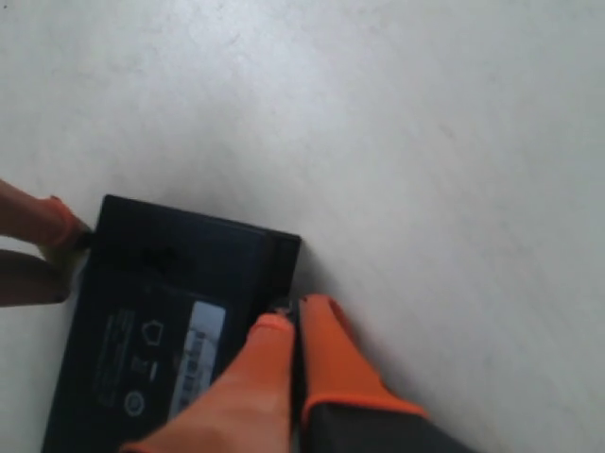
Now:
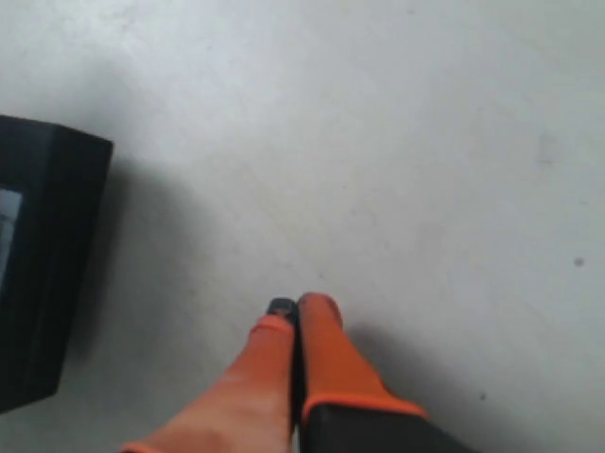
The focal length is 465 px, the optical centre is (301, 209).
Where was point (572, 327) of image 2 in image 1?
out of view
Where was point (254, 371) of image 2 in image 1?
on the gripper
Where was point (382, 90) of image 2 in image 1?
out of view
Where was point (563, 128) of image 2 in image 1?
out of view
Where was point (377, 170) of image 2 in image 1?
out of view
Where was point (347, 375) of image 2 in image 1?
on the gripper
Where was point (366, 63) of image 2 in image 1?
out of view
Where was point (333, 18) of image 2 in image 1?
out of view
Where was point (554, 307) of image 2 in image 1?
out of view
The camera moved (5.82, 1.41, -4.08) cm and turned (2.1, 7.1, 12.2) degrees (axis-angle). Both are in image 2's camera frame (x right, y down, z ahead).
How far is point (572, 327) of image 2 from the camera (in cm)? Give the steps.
Same point in image 1: out of view, so can't triangulate
Depth ≈ 13.0 cm
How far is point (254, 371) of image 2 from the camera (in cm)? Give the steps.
Same point in image 1: it moves with the camera, so can't triangulate
Depth ≈ 8.1 cm
